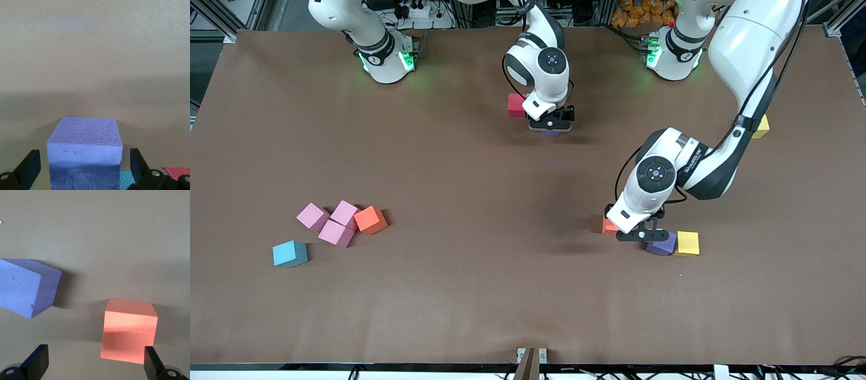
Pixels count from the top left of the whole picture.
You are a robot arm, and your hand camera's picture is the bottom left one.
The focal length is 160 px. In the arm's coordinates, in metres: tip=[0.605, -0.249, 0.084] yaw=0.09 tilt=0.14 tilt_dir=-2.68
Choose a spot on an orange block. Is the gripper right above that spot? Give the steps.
Orange block: pixel (129, 331)
Spot straight below the gripper: (101, 341)
Offset right in the picture: about 0.032 m
Offset up in the picture: about 0.014 m
Picture right, in the arm's axes = (cos(yaw), sin(yaw)) = (cos(0.09), sin(0.09)) = (0.996, 0.090)
Picture up, in the arm's axes = (-sin(yaw), cos(yaw)) = (-0.090, 0.996)
Move = offset right * picture right + offset up * picture up = 0.032 * (0.996, 0.090) + 0.014 * (-0.090, 0.996) = (0.031, 0.017) m
New position = tip + move = (0.605, -0.249) + (0.031, 0.017) = (0.636, -0.232) m
Length of the move = sqrt(0.031^2 + 0.017^2) = 0.035 m
Lined up (within 0.02 m)? 0.035 >= 0.02, so no
